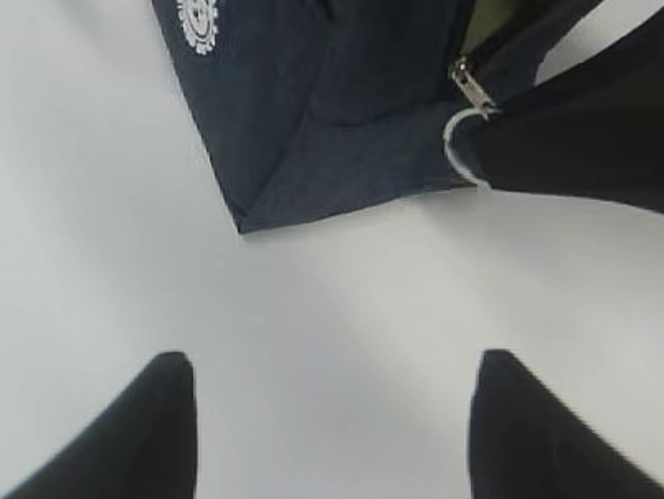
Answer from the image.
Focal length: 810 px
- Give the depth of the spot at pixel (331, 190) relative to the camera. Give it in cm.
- ~29.6 cm.
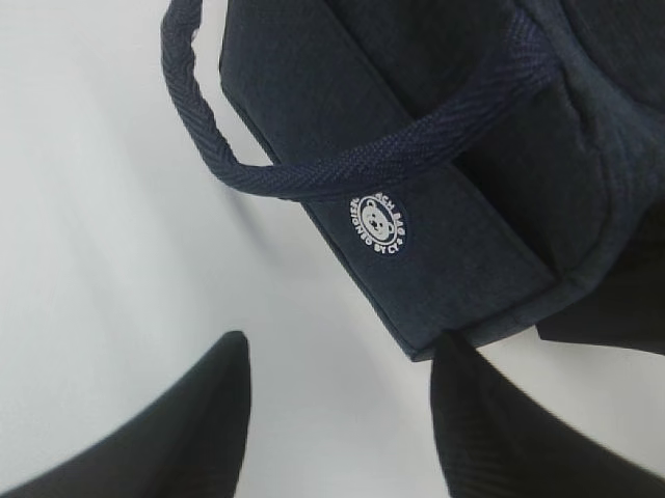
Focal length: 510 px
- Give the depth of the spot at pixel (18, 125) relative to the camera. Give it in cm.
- ~28.2 cm.
